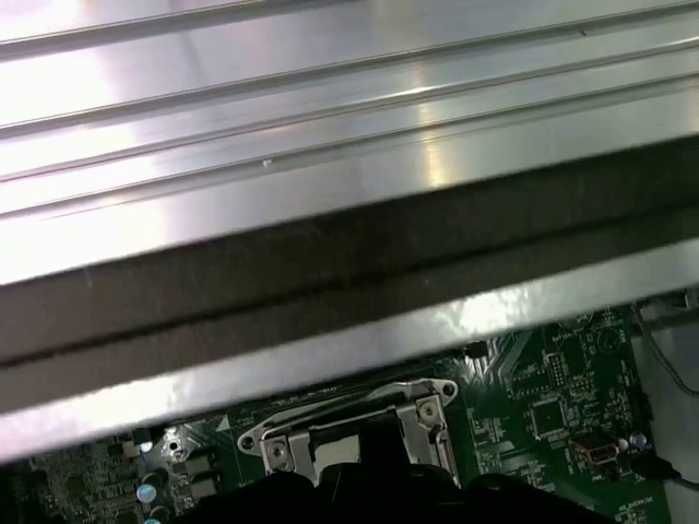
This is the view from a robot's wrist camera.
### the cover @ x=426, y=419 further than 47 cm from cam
Nope

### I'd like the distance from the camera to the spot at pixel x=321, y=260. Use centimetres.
4.8 cm

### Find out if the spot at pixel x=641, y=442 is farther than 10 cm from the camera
Yep

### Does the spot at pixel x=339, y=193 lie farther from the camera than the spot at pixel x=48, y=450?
Yep

